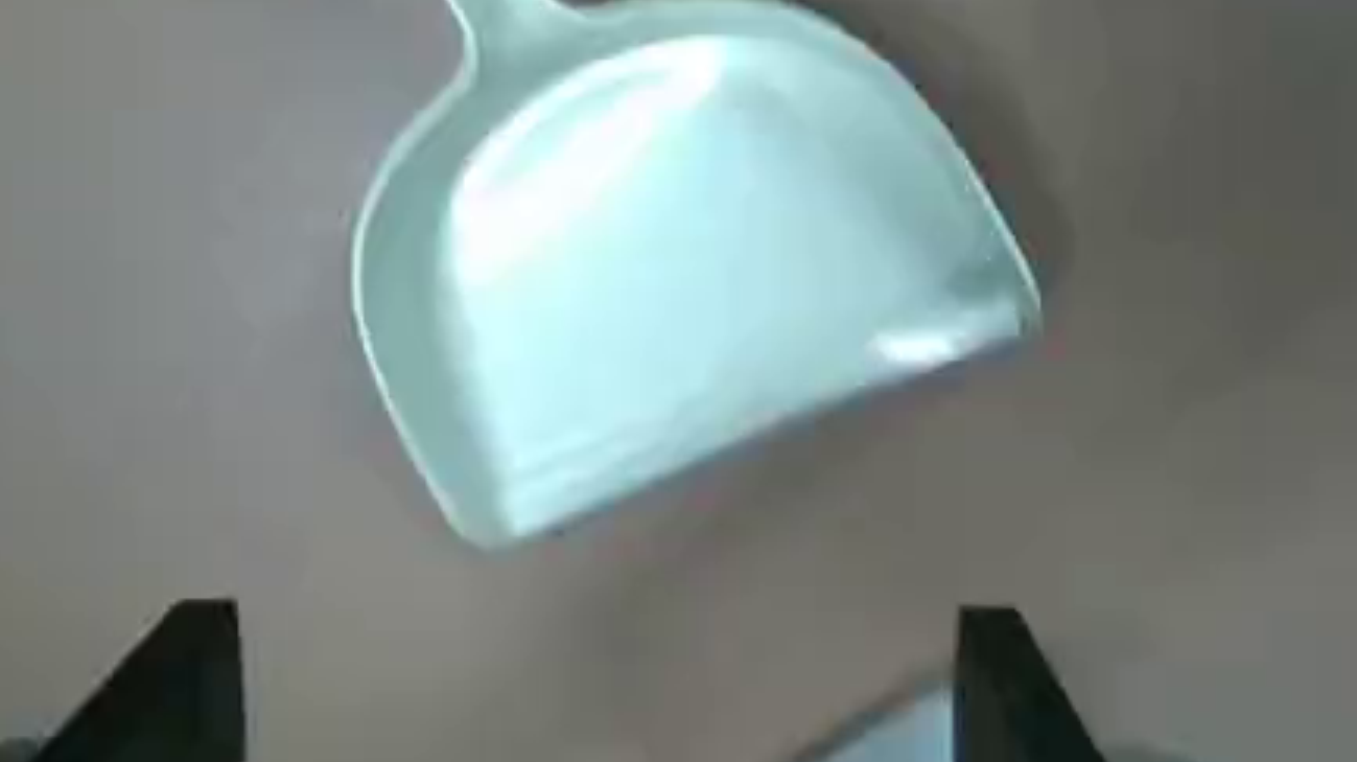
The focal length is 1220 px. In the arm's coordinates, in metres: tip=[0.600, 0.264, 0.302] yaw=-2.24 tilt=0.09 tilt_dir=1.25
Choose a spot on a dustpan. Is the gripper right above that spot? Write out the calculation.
Dustpan: at (665, 243)
Where the gripper would land: (730, 235)
Gap right in the picture ~ -0.025 m
Gap up in the picture ~ -0.003 m
Picture right, in the arm's axes = (cos(yaw), sin(yaw)) = (cos(-2.24), sin(-2.24)) = (-0.620, -0.784)
Picture up, in the arm's axes = (-sin(yaw), cos(yaw)) = (0.784, -0.620)
Move = gap right * picture right + gap up * picture up = -0.025 * (-0.620, -0.784) + (-0.003) * (0.784, -0.620) = (0.013, 0.021) m
Goal = tip + move = (0.600, 0.264) + (0.013, 0.021) = (0.613, 0.285) m
Length of the move = sqrt(0.013**2 + 0.021**2) = 0.025 m
Lined up (within 0.02 m)? 0.025 >= 0.02, so no
